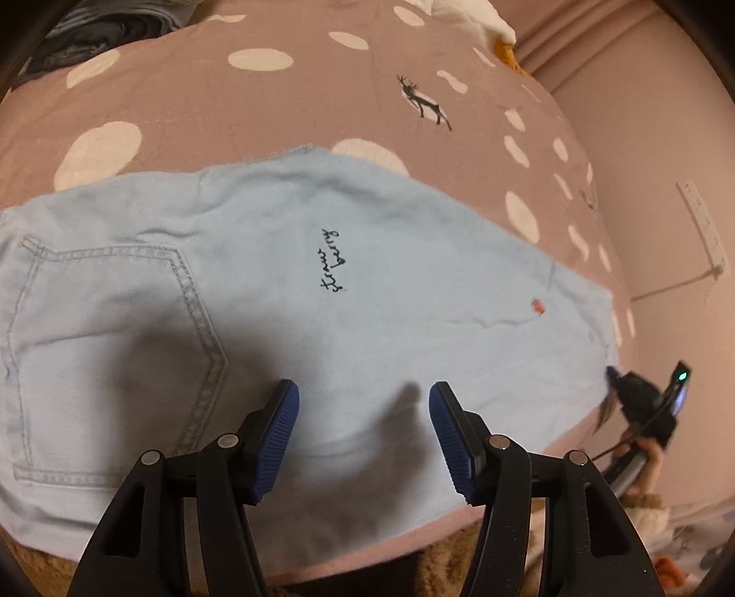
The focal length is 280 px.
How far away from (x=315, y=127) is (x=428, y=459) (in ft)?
0.757

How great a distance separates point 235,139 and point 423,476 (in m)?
0.227

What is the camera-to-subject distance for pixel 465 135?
0.958 feet

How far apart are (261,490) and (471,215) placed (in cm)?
20.5

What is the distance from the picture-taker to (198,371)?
94mm

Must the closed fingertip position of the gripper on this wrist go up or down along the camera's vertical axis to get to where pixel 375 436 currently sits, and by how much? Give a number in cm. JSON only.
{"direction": "down", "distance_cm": 2.1}

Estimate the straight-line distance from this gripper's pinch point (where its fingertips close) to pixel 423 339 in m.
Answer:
0.045

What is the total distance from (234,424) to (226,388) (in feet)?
0.048

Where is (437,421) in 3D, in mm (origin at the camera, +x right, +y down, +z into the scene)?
(28, 42, 105)

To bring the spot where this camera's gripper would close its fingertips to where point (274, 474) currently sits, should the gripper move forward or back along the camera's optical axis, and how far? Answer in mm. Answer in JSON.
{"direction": "back", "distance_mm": 54}

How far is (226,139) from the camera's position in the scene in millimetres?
141

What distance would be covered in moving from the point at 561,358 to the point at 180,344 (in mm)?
298

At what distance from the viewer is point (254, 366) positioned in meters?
0.108

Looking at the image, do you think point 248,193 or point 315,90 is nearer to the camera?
point 248,193

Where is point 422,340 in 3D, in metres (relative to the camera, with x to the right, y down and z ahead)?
(0.031, 0.014, 0.153)

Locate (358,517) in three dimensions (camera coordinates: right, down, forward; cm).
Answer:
(-0.4, 9.1, 10.5)

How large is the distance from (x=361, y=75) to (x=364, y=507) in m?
0.386

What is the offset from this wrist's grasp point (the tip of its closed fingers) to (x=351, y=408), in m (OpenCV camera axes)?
(-0.007, 0.007, -0.006)

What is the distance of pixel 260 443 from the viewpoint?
7.3 centimetres

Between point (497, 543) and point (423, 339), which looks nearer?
point (497, 543)

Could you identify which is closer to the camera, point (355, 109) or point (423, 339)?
point (423, 339)

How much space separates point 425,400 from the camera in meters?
0.143

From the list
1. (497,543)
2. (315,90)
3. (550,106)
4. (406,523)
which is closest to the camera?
(497,543)

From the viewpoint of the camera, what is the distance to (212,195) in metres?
0.108

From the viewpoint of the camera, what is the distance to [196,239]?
101mm

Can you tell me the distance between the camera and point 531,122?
480mm

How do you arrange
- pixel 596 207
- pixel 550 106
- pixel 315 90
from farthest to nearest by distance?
pixel 596 207, pixel 550 106, pixel 315 90
